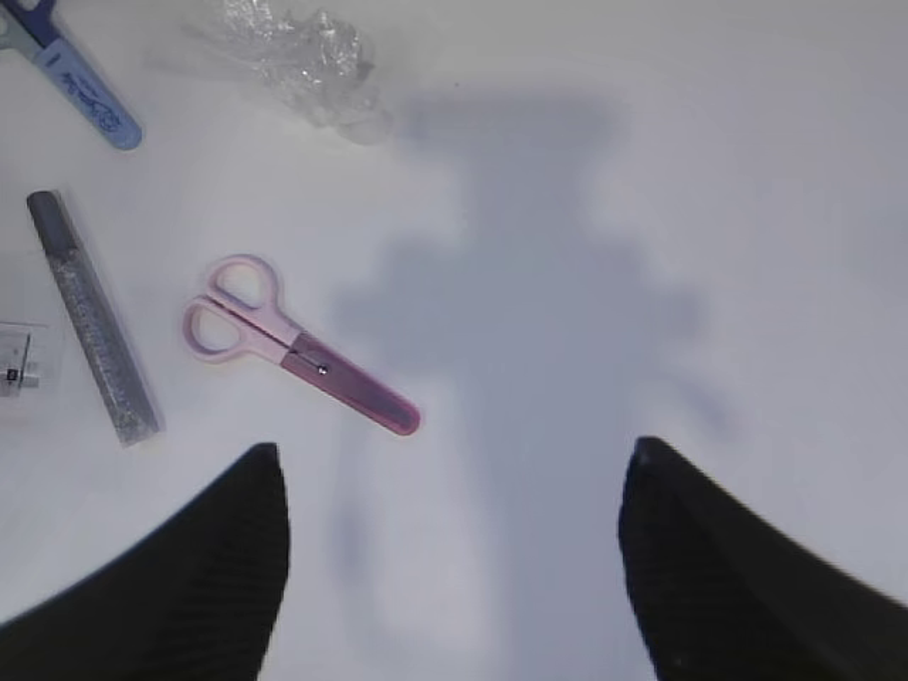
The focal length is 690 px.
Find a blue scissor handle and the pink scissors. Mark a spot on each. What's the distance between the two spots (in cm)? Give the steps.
Blue scissor handle: pixel (58, 60), depth ≈ 34.8 cm
Pink scissors: pixel (270, 336), depth ≈ 32.7 cm
Gap in the image plane ≈ 17.5 cm
Depth gap = 34.8 - 32.7 = 2.1 cm
Straight-line distance = √(gap in the image plane² + depth gap²) = √(17.5² + 2.1²) = 17.6 cm
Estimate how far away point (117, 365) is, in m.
0.322
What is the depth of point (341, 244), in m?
0.333
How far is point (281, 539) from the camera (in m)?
0.115
